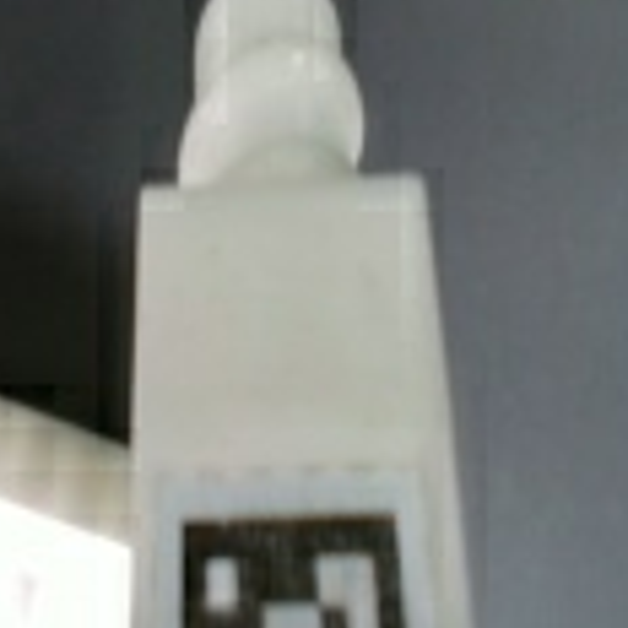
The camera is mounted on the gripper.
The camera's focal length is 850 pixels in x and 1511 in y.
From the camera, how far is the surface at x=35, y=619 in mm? 181mm
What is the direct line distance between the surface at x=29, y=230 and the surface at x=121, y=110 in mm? 24mm
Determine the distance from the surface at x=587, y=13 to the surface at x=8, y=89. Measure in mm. 120mm
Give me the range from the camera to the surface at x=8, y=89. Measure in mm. 169mm
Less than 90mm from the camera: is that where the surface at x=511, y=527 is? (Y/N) N
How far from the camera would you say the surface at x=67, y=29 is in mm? 169mm
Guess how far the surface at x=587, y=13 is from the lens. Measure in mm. 183mm
